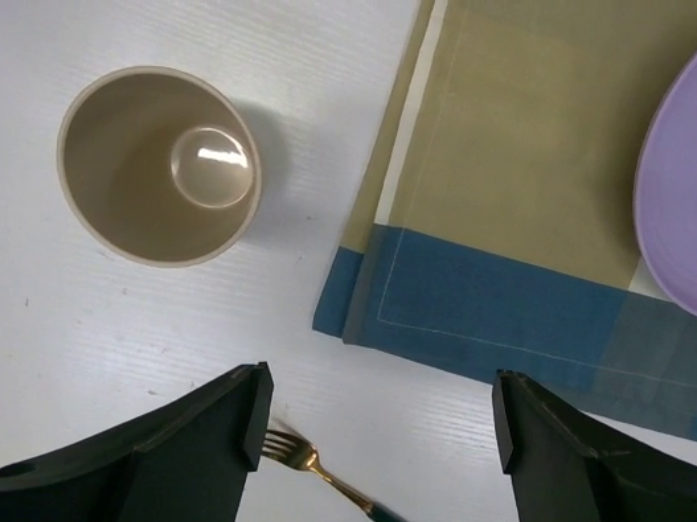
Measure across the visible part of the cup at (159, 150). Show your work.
Actual size ≈ 7.7 cm
Edge pixels: (159, 68), (159, 266)
Size in the image = 266 - 68 = 198 px
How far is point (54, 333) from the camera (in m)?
0.319
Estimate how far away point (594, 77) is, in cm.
31.7
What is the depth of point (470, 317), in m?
0.353
